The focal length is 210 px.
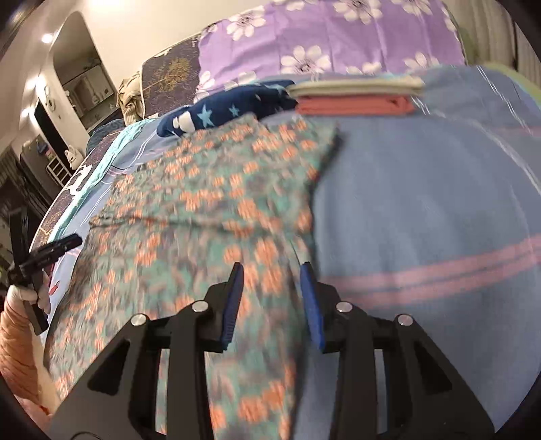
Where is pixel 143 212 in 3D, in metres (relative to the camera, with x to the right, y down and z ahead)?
(-0.177, -0.003, 0.252)

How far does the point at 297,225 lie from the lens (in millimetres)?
166

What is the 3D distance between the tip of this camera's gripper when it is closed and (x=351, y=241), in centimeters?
6.6

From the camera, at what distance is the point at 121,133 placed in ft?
2.40

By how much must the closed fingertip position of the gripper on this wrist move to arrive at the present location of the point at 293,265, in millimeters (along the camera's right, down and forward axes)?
(16, 0, 18)

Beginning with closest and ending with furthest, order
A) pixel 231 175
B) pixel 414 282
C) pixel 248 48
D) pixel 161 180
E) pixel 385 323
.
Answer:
pixel 385 323 → pixel 414 282 → pixel 231 175 → pixel 161 180 → pixel 248 48

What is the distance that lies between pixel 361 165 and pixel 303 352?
0.18m

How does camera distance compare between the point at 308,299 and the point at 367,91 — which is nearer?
the point at 308,299

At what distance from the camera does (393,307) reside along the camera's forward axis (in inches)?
4.28

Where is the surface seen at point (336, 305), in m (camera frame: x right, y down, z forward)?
(0.027, 0.037, 0.076)

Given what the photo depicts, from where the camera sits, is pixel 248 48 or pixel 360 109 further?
pixel 248 48

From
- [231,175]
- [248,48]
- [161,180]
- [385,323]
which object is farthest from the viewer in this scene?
[248,48]

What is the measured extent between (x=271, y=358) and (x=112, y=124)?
1.53 metres

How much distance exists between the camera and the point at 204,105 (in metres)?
0.41

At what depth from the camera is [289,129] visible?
27.2 cm

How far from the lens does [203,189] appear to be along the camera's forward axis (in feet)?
0.81

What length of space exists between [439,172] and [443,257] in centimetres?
9.3

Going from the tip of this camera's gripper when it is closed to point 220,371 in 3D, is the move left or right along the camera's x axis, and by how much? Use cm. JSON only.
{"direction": "left", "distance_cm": 3.5}

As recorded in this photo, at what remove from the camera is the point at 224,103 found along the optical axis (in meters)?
0.38

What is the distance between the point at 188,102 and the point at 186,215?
1.06m

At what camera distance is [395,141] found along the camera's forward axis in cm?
20.3

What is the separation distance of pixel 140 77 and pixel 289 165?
1524 mm

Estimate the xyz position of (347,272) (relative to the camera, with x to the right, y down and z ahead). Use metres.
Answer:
(0.054, 0.041, 0.136)

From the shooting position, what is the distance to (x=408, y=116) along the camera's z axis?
0.770 ft

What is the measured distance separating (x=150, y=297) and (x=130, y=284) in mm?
39

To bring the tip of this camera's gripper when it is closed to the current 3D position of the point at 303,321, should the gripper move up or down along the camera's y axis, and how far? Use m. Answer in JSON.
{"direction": "down", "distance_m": 0.032}

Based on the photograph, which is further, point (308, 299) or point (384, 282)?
point (384, 282)
